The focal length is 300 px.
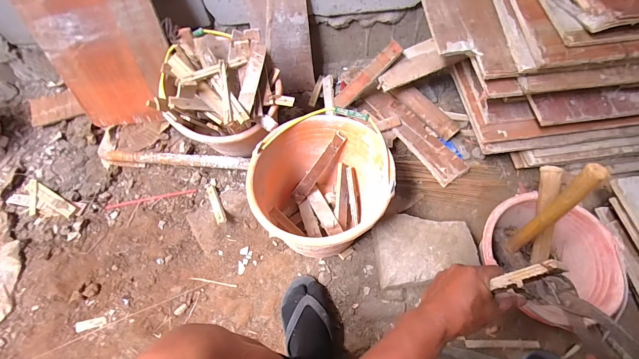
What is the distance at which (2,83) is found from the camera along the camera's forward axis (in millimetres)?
947

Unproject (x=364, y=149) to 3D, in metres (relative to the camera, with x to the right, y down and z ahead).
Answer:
(0.106, -0.070, 0.696)

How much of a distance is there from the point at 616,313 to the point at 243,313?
0.743 m

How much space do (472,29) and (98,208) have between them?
109.3 cm

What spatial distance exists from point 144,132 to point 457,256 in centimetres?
94.4

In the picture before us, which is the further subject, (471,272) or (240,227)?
(240,227)

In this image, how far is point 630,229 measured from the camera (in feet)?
2.098

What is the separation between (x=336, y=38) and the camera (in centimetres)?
94.2

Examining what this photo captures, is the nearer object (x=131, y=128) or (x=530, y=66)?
(x=530, y=66)

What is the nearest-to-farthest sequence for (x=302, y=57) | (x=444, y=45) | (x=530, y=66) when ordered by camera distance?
1. (x=530, y=66)
2. (x=444, y=45)
3. (x=302, y=57)

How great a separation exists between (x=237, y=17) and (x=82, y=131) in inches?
23.15

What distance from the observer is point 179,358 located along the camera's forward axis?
0.840 feet

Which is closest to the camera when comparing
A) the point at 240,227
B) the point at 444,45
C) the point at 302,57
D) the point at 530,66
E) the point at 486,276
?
the point at 486,276

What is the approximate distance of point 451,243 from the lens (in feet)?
2.158

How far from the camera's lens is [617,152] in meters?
0.794

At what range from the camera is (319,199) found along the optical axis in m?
0.760

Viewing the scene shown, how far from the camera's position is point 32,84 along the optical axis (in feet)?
3.231

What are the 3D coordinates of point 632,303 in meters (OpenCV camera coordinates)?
(0.746, 0.297, 0.707)

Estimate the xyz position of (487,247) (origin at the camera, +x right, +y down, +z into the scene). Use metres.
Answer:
(0.343, 0.139, 0.604)

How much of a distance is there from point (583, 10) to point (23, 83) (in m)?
1.544

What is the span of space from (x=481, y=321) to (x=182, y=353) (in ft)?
1.072

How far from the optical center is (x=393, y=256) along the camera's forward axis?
2.152 feet

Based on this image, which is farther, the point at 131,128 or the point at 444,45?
the point at 131,128
